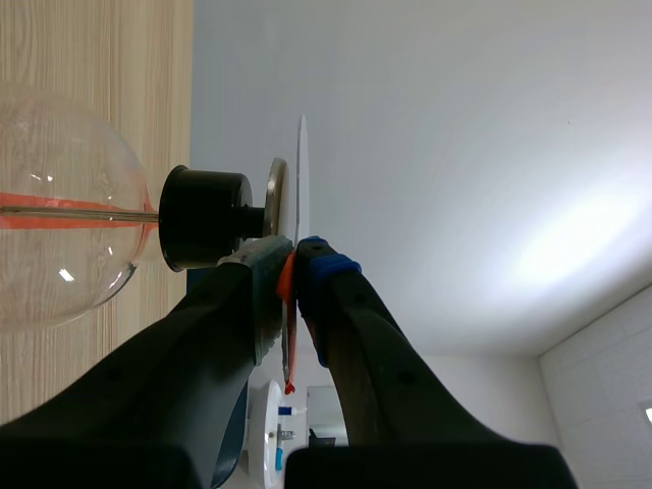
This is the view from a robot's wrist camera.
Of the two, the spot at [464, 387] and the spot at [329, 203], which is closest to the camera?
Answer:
The spot at [329, 203]
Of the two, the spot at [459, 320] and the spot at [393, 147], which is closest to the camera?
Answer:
The spot at [393, 147]
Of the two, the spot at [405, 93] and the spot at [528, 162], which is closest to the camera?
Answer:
The spot at [405, 93]
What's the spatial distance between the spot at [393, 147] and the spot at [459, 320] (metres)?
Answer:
1.38 m
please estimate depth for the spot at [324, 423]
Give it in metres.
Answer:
2.64 m
